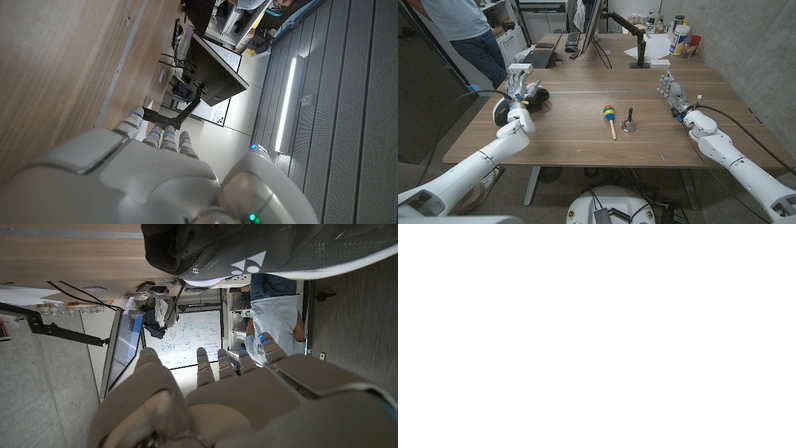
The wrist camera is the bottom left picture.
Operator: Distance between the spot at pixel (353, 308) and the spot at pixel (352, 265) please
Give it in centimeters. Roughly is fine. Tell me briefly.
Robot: Close to 148 centimetres.
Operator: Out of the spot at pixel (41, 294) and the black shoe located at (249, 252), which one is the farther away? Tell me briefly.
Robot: That's the spot at pixel (41, 294).
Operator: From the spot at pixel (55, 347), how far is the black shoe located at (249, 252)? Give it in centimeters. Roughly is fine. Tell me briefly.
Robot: Best guess: 201 centimetres.
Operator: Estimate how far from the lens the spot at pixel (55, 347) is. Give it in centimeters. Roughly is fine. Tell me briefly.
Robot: 142 centimetres, roughly.
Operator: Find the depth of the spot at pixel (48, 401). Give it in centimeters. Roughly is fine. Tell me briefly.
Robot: The depth is 128 centimetres.
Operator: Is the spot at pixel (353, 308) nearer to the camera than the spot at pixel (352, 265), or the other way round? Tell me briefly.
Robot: It looks like the spot at pixel (352, 265) is nearer.
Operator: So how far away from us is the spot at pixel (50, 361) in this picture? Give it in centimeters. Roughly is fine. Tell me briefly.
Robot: About 135 centimetres.
